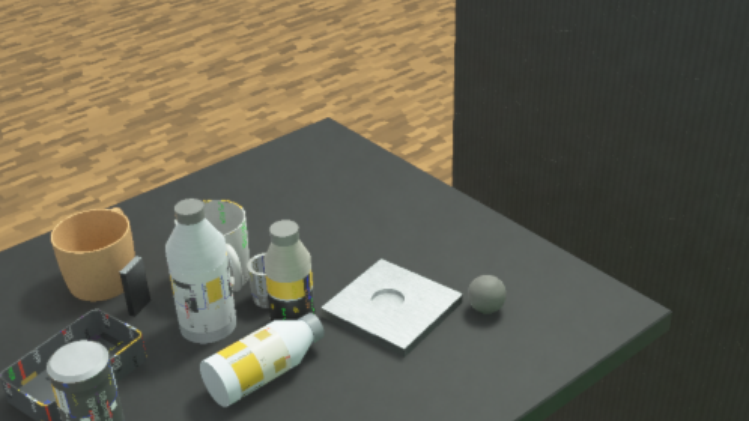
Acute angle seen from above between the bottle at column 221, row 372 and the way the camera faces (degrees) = 50
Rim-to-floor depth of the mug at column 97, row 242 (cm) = 6.9
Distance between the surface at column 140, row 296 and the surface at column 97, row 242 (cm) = 12.0
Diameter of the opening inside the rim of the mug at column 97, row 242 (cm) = 8.6
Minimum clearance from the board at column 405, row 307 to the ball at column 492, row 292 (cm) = 0.9
